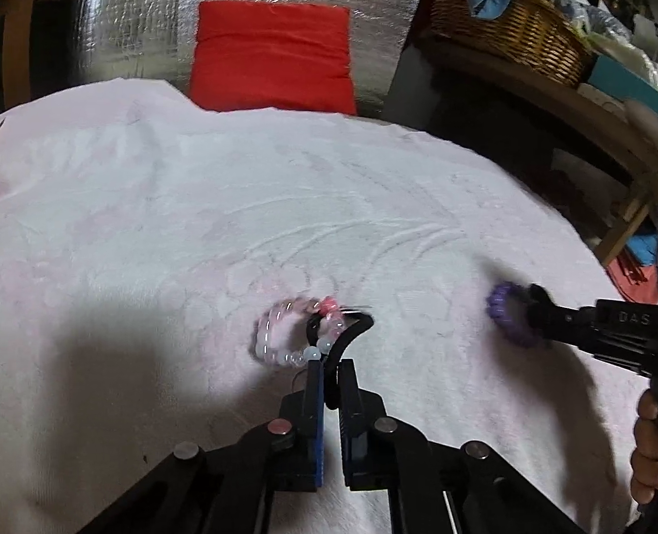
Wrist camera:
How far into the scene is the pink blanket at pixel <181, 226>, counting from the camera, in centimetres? 19.7 centimetres
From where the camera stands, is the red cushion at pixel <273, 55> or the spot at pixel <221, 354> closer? the spot at pixel <221, 354>
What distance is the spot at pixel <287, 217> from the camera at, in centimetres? 22.4 centimetres
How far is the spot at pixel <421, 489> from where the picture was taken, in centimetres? 4.7 centimetres
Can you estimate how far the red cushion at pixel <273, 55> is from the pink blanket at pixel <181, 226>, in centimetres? 58.8 centimetres
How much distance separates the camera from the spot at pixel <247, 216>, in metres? 0.217 metres
